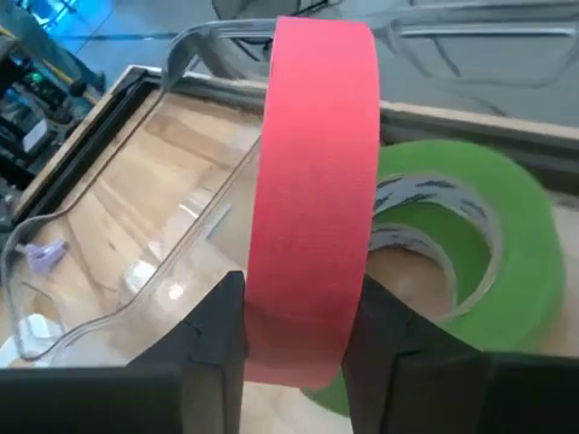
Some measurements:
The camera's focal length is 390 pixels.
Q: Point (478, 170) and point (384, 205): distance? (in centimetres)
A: My estimate is 5.0 cm.
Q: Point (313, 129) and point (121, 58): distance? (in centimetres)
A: My estimate is 391.8 cm.
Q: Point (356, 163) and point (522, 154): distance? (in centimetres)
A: My estimate is 18.0 cm.
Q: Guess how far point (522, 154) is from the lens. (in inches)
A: 8.8 in, roughly.
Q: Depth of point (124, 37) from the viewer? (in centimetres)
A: I'd say 371.8 cm.
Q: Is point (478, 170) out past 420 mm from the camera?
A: No.
